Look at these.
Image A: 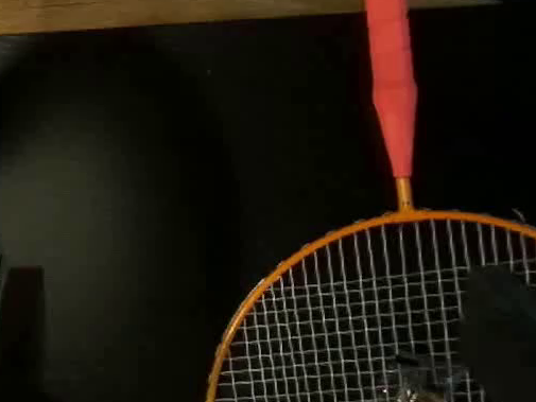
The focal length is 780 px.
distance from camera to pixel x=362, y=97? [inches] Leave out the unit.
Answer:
21.1
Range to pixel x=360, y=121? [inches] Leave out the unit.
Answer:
21.1
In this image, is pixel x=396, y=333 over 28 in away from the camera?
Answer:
No
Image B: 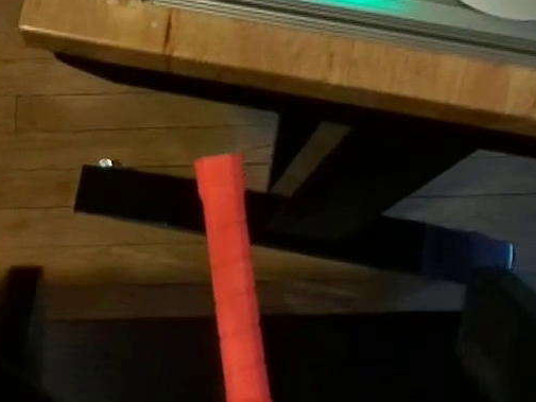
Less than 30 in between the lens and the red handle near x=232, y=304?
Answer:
Yes
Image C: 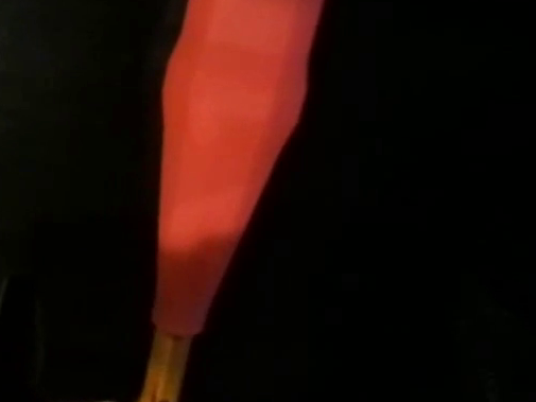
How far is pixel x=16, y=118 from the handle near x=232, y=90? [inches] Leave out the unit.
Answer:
1.9
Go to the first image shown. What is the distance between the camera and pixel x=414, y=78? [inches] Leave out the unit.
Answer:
21.1
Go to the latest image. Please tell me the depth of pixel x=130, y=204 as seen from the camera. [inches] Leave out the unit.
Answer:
6.8
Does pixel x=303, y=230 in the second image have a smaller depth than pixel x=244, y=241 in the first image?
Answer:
No
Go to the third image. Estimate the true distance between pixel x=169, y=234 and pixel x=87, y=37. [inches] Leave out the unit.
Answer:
1.8
